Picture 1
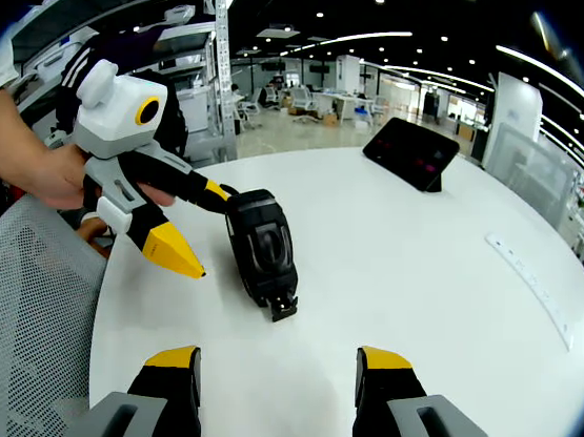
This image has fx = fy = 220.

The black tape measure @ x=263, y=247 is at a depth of 17.2 cm.
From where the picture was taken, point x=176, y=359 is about 7.5 cm away.
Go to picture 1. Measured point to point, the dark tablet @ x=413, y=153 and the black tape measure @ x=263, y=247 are 43.4 cm apart.
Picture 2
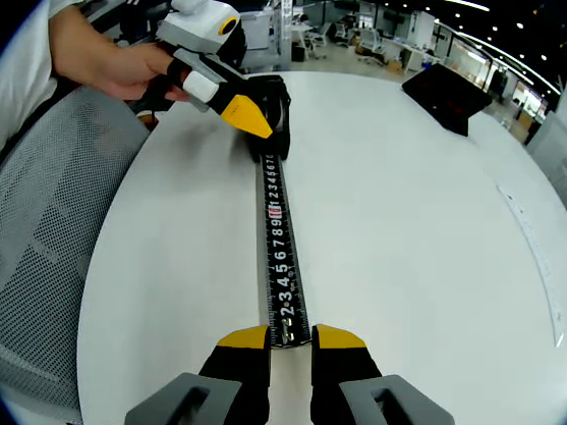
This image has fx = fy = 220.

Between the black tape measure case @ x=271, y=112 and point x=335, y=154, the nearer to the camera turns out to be the black tape measure case @ x=271, y=112.
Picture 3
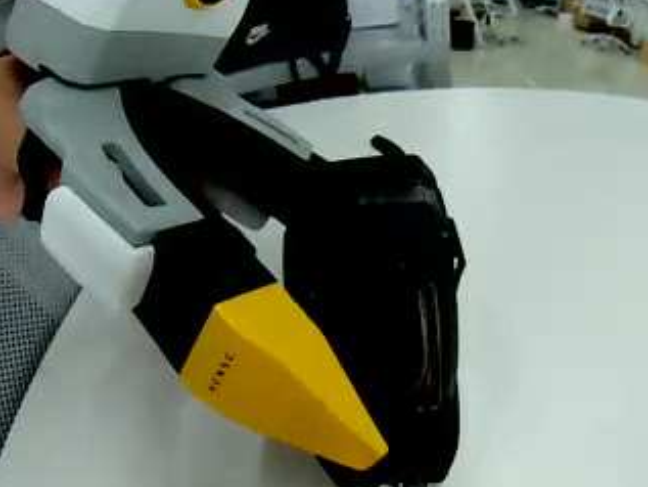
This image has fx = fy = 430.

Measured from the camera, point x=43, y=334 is 24.4 cm away.
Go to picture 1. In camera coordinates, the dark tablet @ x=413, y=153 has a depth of 43.8 cm.
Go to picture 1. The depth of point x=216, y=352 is 15.2 cm.
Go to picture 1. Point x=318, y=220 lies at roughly 30.5 cm from the camera.
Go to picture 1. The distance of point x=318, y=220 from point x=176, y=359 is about 25.3 cm.
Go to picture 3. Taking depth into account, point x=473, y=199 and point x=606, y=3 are 513.9 cm apart.
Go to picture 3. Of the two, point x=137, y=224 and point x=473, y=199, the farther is point x=473, y=199.
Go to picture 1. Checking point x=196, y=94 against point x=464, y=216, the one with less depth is point x=464, y=216.
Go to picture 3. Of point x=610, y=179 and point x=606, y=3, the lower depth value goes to point x=610, y=179.
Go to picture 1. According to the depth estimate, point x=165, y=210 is 33.8 cm from the camera.
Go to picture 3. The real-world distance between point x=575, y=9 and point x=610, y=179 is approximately 514.1 cm.
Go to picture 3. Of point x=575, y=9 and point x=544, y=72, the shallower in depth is point x=544, y=72.
